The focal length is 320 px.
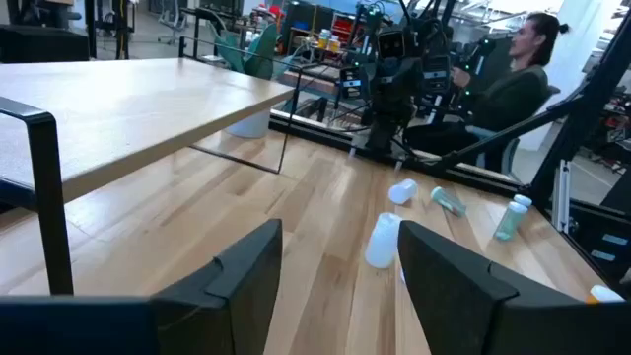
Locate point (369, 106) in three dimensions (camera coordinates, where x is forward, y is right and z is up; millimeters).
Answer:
(713, 115, 163)

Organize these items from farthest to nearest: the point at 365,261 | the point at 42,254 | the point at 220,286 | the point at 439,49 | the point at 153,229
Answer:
the point at 439,49 > the point at 365,261 > the point at 153,229 > the point at 42,254 > the point at 220,286

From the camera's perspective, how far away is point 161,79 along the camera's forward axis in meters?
0.344

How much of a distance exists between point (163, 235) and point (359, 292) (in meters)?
0.216

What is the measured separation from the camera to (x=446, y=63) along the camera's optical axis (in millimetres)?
550

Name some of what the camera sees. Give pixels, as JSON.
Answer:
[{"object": "person", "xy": [513, 73]}]

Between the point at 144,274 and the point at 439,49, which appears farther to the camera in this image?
the point at 439,49

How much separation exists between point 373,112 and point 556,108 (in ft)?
1.167

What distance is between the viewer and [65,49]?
108.51 inches

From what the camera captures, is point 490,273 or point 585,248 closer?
point 490,273

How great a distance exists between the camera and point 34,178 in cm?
12.6

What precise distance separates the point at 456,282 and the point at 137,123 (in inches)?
8.72

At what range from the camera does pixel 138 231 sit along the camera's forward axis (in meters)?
0.338

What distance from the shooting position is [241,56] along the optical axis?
588 millimetres

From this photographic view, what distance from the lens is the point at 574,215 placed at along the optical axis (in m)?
0.680

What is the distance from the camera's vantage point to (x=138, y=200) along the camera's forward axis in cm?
38.8

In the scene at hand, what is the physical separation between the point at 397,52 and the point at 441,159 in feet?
0.848

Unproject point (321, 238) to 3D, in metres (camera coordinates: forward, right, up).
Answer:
(0.403, 0.006, -0.073)
